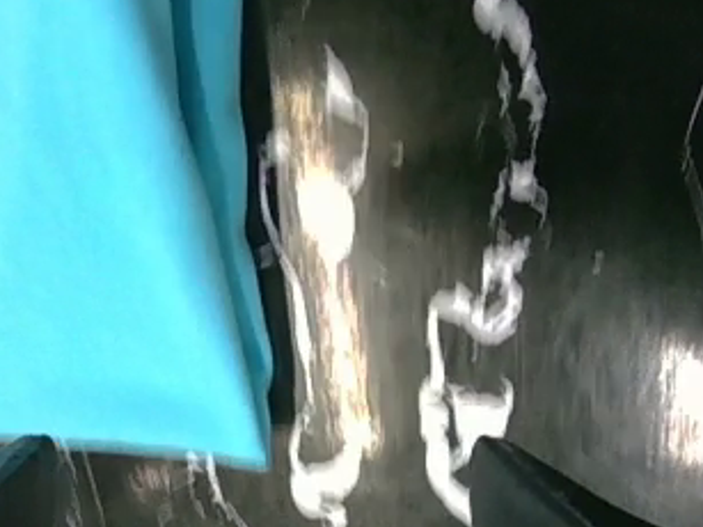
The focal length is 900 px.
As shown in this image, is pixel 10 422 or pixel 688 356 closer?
pixel 688 356

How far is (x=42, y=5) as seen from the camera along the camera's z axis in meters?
0.194

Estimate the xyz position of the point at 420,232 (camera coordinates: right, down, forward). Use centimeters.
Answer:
(1.5, -0.7, 21.0)

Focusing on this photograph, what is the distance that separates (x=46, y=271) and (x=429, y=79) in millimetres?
103

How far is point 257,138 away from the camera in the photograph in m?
0.215

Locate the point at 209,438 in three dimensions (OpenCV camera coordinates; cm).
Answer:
(-3.7, 4.5, 22.8)

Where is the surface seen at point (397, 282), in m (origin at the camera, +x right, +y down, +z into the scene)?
(0.010, 0.005, 0.216)

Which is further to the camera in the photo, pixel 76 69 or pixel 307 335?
pixel 307 335

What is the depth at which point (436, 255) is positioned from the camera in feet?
0.691

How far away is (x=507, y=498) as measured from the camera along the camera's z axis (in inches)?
5.13

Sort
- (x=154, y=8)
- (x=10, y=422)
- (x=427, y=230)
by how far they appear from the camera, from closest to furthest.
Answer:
1. (x=154, y=8)
2. (x=427, y=230)
3. (x=10, y=422)

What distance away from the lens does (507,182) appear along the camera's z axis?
7.90 inches

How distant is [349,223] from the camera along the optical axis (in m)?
0.214

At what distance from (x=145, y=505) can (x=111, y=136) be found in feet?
0.392

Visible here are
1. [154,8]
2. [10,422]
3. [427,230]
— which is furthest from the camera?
[10,422]

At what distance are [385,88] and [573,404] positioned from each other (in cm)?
8.4

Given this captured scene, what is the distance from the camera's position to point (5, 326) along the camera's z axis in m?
0.228

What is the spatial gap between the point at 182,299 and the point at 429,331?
0.059m

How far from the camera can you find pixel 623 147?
191mm

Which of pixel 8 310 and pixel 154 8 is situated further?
pixel 8 310

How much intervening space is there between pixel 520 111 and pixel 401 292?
0.050 m

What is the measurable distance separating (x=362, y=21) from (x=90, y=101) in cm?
6.2

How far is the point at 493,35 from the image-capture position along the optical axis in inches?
7.57
